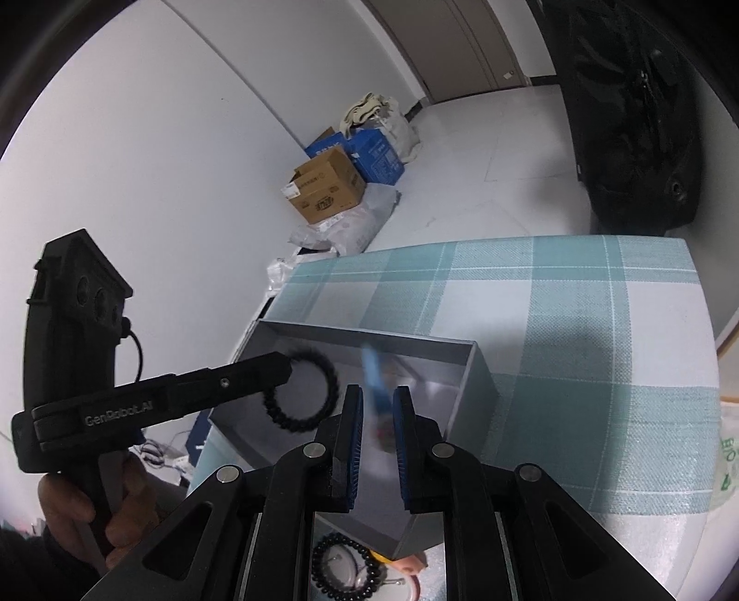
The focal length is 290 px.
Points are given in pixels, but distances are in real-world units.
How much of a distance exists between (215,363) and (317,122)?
48.93 inches

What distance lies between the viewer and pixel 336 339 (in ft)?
0.606

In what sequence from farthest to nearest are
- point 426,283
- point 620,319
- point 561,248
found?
point 426,283
point 561,248
point 620,319

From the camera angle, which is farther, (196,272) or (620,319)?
(196,272)

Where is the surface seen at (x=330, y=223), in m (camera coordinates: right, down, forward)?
(-0.189, -0.389, 1.089)

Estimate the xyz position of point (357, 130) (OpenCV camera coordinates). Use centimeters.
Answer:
(-9.9, -92.3, 116.3)

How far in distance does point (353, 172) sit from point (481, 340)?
3.526 ft

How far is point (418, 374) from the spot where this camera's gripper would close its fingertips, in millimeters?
48

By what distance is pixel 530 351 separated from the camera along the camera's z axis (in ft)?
0.523

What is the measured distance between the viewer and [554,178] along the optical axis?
78.4cm

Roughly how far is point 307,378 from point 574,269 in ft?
0.679

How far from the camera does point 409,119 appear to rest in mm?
1786

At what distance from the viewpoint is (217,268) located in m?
0.953

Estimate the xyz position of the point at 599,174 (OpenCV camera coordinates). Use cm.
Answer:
(27.8, -18.3, 23.9)

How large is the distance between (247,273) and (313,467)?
1.132m

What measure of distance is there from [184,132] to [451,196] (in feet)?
3.553

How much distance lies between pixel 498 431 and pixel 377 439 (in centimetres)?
7.5

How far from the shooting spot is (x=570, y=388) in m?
0.132

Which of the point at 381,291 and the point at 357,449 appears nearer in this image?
the point at 357,449

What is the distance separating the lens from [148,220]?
705mm

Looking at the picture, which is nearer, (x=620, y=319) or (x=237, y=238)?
(x=620, y=319)

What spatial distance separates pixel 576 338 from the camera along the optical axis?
0.144m

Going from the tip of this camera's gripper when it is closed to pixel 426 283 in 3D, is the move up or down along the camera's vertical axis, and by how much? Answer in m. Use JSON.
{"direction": "up", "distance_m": 0.068}

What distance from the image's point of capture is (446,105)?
170.5 cm

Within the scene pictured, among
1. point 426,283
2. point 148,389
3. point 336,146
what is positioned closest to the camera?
point 148,389

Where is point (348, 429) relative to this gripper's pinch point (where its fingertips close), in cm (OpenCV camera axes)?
(-1.1, -0.1, -4.2)

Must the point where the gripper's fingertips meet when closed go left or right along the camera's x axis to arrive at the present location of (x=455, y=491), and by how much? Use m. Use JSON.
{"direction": "right", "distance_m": 0.018}
